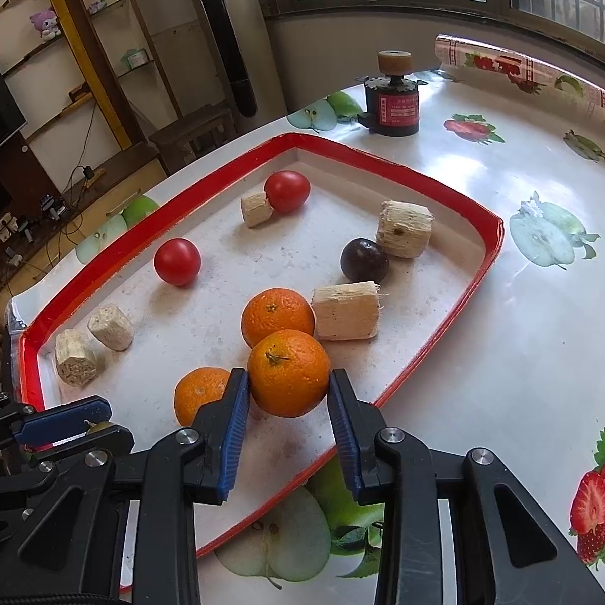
Input: Does the orange near [289, 365] sit sideways between the small beige cube near [110, 327] and the image's right edge?
Output: Yes
Input: The small beige cube near [110, 327] is not as close as the orange near [289, 365] to which side edge of the photo, left or right?
Output: Right
Input: If a sensor reports each object's distance from the lens in meters, which reading would be lower, the orange near [289, 365] or the small beige cube near [110, 327]?
Output: The orange
Input: Under the rule 'ignore the orange near [289, 365] unless it is the farther of it and the dark plum-looking fruit near [365, 261] from the lens', is the orange near [289, 365] ignored?
Output: Yes
Input: Would swinging the camera right bring the red-rimmed white tray near [189, 329] closer to the middle of the image?
Output: No
